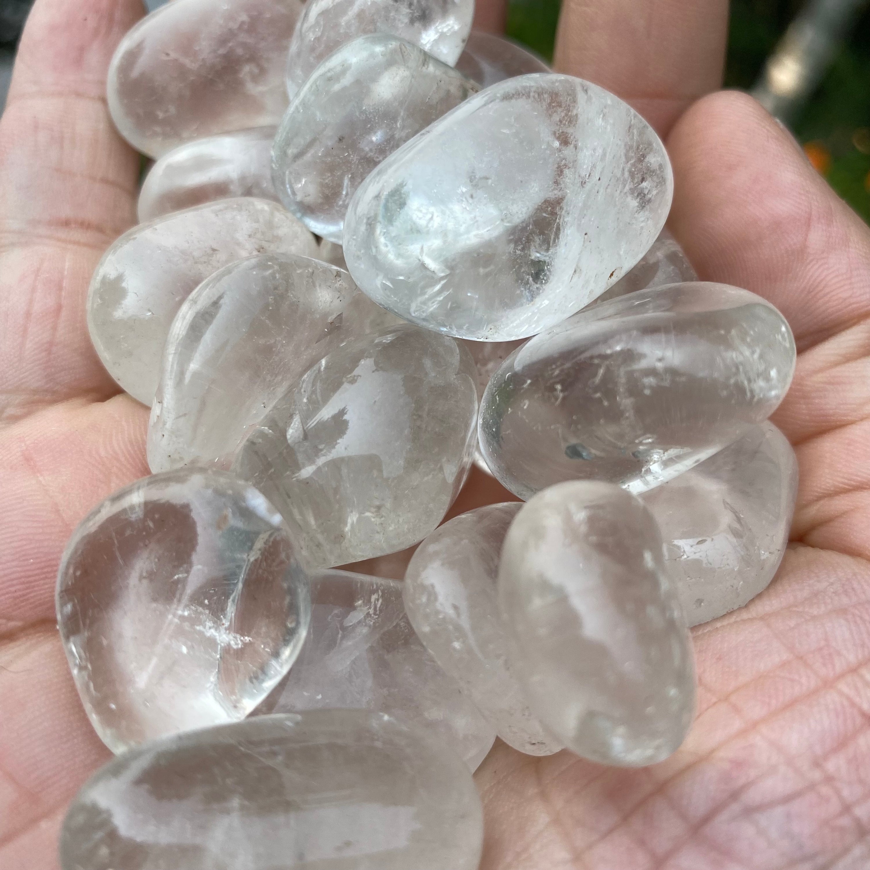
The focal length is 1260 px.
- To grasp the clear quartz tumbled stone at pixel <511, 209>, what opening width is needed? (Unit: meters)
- 0.021 m.
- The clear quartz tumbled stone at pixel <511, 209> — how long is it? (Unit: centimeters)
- 3.0 cm.
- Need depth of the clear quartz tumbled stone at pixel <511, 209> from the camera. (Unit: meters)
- 0.111 m.
